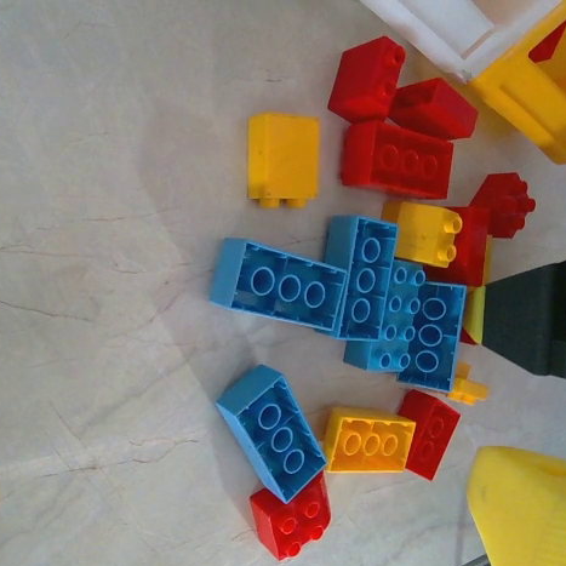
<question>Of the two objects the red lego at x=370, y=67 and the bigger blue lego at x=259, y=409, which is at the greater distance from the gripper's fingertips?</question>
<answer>The red lego</answer>
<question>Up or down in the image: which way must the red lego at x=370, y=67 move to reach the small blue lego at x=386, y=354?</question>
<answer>Down</answer>
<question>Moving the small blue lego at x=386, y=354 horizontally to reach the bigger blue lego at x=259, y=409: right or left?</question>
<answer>Left</answer>
